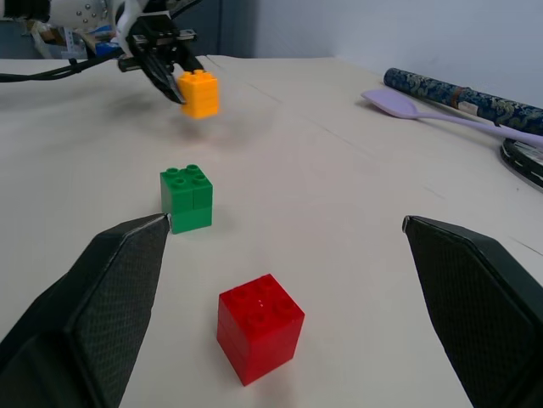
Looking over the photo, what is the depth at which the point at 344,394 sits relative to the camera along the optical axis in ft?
0.53

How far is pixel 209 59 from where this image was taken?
0.72 m

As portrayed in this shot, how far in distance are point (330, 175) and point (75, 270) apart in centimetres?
30.6

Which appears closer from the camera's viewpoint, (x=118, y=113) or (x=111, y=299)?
(x=111, y=299)

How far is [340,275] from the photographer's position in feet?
0.74

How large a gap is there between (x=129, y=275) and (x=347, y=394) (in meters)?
0.14

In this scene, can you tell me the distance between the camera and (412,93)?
68.5 centimetres

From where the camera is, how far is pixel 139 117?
0.40 meters

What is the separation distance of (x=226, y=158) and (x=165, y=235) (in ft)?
0.82

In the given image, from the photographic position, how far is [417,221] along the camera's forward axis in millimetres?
95

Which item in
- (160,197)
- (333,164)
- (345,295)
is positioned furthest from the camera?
(333,164)

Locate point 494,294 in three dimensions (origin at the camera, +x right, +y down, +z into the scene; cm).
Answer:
(4.3, 1.7, 6.3)

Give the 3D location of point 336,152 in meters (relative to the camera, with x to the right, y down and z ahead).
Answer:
(0.080, -0.059, 0.399)

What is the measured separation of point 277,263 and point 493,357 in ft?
0.56

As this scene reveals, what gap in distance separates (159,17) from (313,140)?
219 millimetres

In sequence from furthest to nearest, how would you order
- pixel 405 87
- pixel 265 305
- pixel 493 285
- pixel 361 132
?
1. pixel 405 87
2. pixel 361 132
3. pixel 265 305
4. pixel 493 285

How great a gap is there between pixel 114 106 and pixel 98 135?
0.281ft

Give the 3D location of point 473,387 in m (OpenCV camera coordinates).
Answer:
(0.042, 0.038, 0.069)

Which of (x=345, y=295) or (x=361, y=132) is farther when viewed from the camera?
(x=361, y=132)

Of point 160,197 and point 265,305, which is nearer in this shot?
point 265,305

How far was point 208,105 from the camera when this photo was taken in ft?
1.17

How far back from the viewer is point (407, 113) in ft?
1.80

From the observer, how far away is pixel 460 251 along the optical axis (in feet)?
0.24
